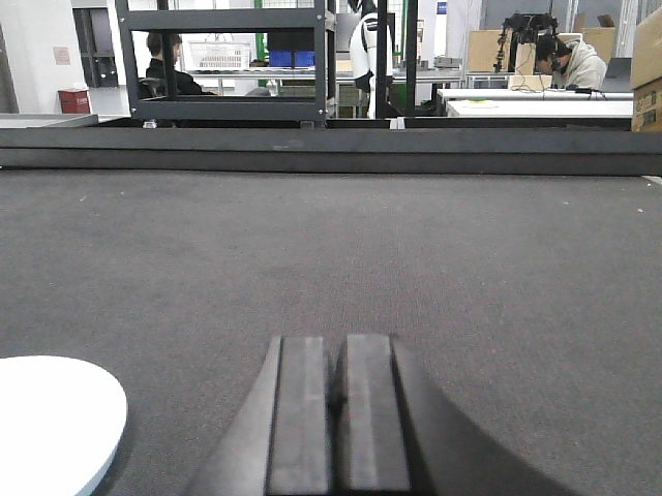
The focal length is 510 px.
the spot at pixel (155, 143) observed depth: 104.5 cm
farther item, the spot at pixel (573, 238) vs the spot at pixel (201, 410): the spot at pixel (573, 238)
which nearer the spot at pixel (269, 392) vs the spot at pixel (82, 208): the spot at pixel (269, 392)
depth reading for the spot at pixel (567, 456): 30.2 cm
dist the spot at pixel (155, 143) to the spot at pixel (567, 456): 94.5 cm
